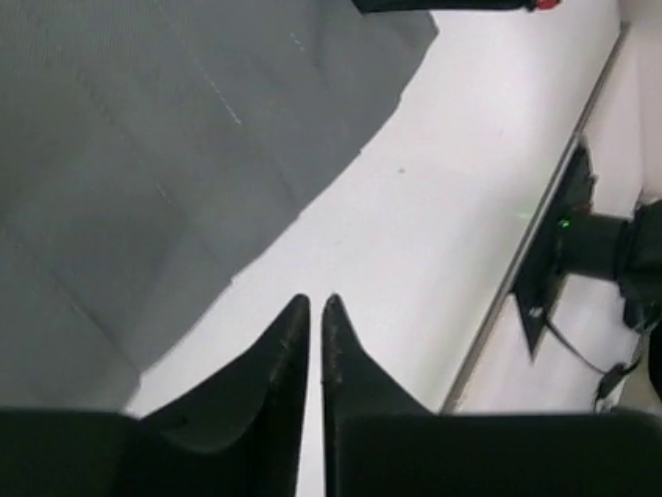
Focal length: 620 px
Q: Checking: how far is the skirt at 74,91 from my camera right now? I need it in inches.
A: 7.7
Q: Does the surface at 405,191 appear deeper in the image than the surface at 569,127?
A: no
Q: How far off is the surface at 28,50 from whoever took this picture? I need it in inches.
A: 7.3
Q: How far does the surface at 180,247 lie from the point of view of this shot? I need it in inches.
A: 9.0
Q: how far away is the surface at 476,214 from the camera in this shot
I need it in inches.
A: 18.1
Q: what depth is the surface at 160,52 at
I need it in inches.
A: 8.6
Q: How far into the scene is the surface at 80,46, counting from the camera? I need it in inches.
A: 7.7
